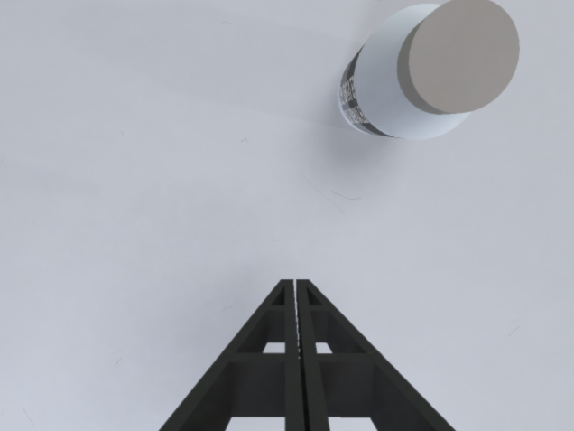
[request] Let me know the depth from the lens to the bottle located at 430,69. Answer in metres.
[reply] The bottle located at 430,69 sits about 0.101m away.
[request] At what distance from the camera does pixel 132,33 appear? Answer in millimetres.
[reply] Depth: 208mm.
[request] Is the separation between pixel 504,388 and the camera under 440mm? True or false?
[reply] True
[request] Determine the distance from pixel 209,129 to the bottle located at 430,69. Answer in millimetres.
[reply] They're about 147mm apart.
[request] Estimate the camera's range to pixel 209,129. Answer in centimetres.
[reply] Maybe 21.9cm.
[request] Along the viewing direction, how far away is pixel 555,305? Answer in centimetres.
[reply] 23.9cm.
